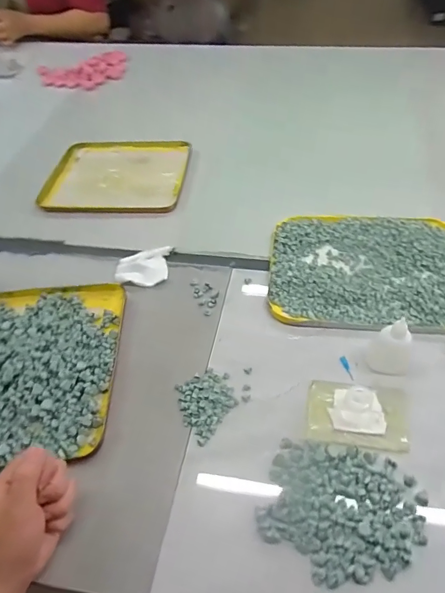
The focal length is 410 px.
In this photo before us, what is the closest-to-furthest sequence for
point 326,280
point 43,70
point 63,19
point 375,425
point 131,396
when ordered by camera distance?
point 375,425, point 131,396, point 326,280, point 43,70, point 63,19

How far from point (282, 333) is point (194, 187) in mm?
343

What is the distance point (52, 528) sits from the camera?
393mm

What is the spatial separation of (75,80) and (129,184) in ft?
1.63

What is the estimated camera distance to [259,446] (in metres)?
0.44

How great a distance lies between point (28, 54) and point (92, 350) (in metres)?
1.07

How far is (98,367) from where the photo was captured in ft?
1.68

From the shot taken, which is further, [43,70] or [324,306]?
[43,70]

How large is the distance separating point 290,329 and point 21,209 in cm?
52.5

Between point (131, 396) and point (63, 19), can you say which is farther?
point (63, 19)

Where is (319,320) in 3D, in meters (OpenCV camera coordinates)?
(0.127, 0.031, 0.522)

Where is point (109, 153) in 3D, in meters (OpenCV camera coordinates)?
(-0.227, -0.290, 0.843)

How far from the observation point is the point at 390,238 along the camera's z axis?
58.3 centimetres

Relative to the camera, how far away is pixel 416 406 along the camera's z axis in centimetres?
47.0

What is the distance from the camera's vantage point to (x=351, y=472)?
1.318 ft

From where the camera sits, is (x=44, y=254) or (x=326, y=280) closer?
(x=326, y=280)

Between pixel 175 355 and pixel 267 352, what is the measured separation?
116mm

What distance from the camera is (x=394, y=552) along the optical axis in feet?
1.17

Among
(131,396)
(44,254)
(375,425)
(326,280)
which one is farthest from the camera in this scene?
(44,254)

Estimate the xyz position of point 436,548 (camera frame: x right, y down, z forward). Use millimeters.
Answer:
(203, 237, 374)

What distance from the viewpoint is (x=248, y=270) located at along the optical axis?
0.60 meters

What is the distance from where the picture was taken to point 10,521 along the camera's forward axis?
1.185ft

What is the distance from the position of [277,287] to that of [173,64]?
0.64 metres
